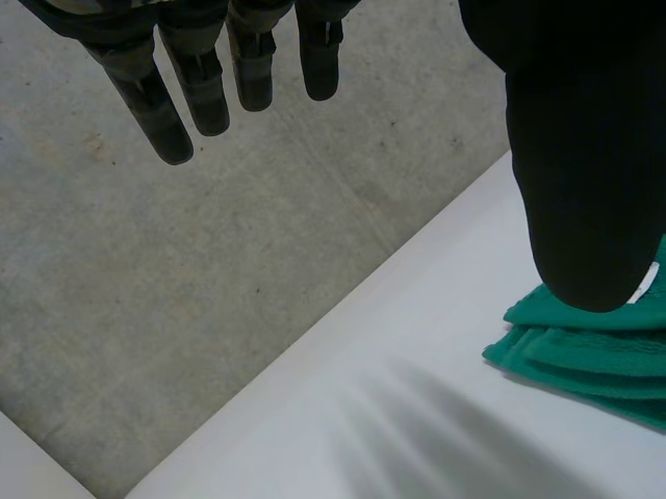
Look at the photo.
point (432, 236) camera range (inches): 24.4
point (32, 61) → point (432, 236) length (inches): 24.0
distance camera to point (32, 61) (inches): 21.7
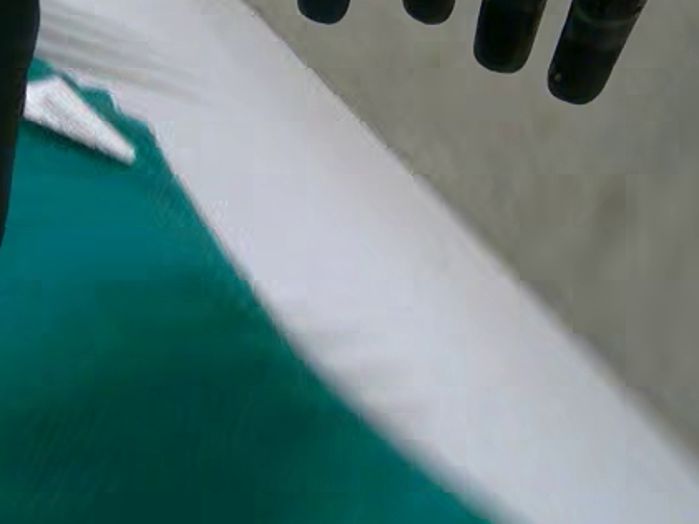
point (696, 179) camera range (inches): 21.6
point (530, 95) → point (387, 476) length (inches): 17.9
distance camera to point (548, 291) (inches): 24.1
